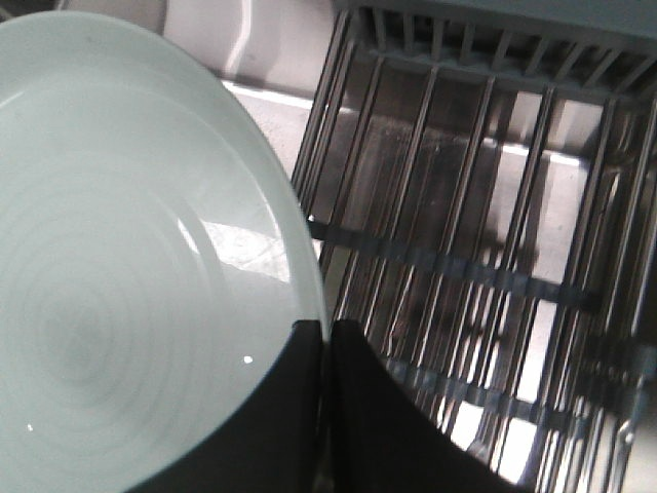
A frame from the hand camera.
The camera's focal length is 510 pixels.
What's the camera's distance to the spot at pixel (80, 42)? 0.150 m
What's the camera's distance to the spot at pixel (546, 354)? 0.245 m
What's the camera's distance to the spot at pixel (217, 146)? 0.153 m
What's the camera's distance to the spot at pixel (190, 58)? 0.135 m
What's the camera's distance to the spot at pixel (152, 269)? 0.158 m
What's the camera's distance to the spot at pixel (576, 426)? 0.231 m
